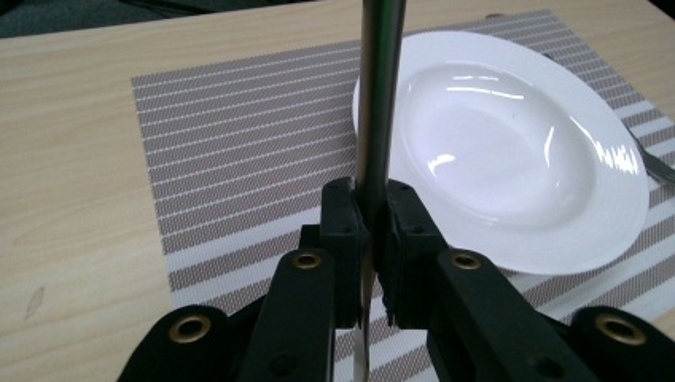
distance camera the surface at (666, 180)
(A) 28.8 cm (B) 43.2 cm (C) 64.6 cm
A
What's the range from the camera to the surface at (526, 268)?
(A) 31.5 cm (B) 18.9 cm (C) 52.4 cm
B
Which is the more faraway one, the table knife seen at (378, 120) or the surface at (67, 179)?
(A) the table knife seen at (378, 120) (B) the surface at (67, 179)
B
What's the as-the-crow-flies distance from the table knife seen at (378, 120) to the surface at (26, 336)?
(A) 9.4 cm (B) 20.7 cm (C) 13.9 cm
B
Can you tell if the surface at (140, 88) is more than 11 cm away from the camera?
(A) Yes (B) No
A
